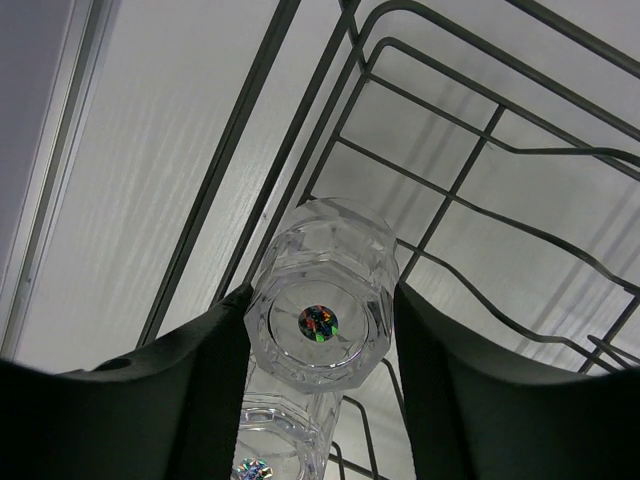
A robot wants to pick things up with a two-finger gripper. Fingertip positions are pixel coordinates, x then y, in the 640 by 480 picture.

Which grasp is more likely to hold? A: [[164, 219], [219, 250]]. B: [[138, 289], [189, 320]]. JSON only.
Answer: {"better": "A", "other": "off_balance"}

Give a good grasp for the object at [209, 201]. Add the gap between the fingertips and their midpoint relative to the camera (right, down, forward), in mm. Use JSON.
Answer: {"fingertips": [[165, 225], [216, 251]], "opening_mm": 32, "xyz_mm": [-74, -2, 215]}

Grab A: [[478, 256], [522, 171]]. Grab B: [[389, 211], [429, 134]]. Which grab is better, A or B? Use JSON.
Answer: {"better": "B", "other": "misses"}

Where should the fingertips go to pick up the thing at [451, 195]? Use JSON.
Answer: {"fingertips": [[396, 196], [420, 150]]}

